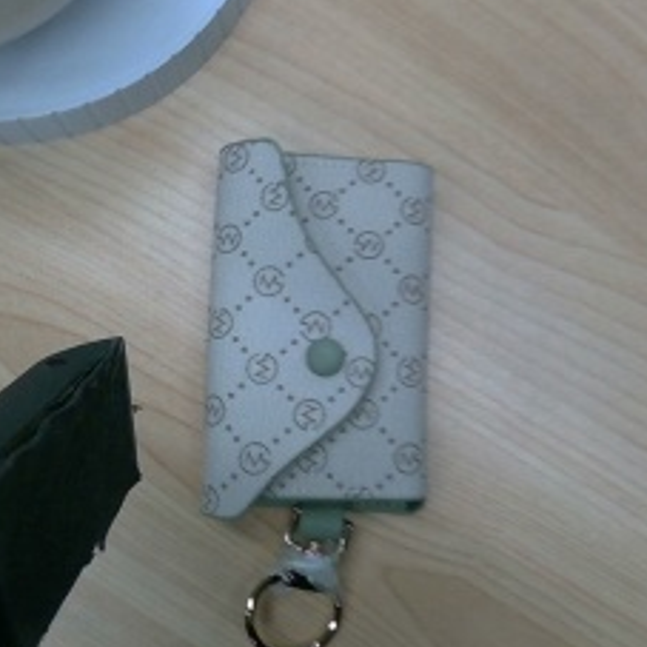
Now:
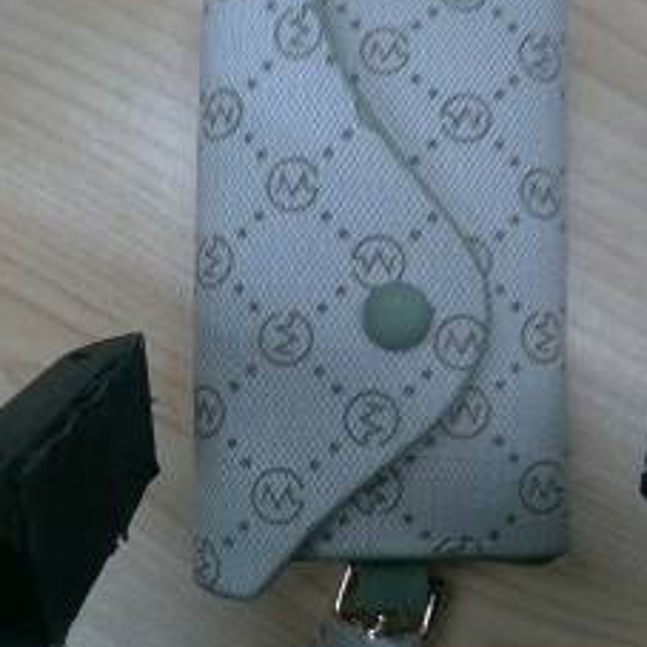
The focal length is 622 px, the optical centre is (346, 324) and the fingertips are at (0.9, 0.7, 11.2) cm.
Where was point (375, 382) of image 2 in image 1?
[312, 394]
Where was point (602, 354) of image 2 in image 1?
[454, 385]
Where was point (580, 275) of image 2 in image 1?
[440, 335]
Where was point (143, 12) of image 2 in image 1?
[179, 167]
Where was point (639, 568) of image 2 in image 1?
[477, 520]
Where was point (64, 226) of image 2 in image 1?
[120, 296]
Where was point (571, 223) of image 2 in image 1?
[436, 305]
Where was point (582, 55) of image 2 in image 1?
[447, 203]
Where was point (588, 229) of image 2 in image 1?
[448, 308]
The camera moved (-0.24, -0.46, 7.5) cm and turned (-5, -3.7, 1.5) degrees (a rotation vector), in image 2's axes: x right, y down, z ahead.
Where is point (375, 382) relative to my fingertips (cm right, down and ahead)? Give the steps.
In image 1: (312, 394)
Lens distortion: small
Corrected for the turn = (312, 394) rotated by (5, 3.7, -1.5) degrees = (353, 340)
Disparity in y = 340 - 382 = -42 px
Pixels from centre = 340 - 324 = 16 px
Depth = (focal length · move down - pixels from centre · move ahead) / disparity = (622 · (-0.46) - 16 · 7.5) / (-42) = (-286.12 - 120) / (-42) = -406.12 / (-42) = 9.7 cm
Right of the camera = (x - centre x) · depth / focal length = (375 - 346) · 9.7 / 622 = 0.5 cm
Down from the camera = (y - centre y) · depth / focal length = (382 - 324) · 9.7 / 622 = 0.9 cm
Offset = (right, down, depth) - fingertips = (0.5, 0.9, 9.7) - (0.9, 0.7, 11.2) = (-0.4, 0.2, -1.5) cm
Is that point where the fingertips would close? yes
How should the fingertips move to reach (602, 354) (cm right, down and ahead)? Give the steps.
In image 1: (454, 385)
Lens distortion: small
Corrected for the turn = (454, 385) rotated by (5, 3.7, -1.5) degrees = (496, 328)
Disparity in x = 496 - 602 = -106 px
Pixels from centre = 496 - 346 = 150 px
Depth = (focal length · move right - pixels from centre · move ahead) / disparity = (622 · (-0.24) - 150 · 7.5) / (-106) = (-149.28 - 1125) / (-106) = -1274.28 / (-106) = 12.0 cm
Right of the camera = (x - centre x) · depth / focal length = (602 - 346) · 12.0 / 622 = 4.9 cm
Down from the camera = (y - centre y) · depth / focal length = (354 - 324) · 12.0 / 622 = 0.6 cm
Offset = (right, down, depth) - fingertips = (4.9, 0.6, 12.0) - (0.9, 0.7, 11.2) = (4.0, -0.1, 0.8) cm
Is that point where the fingertips would close? maybe
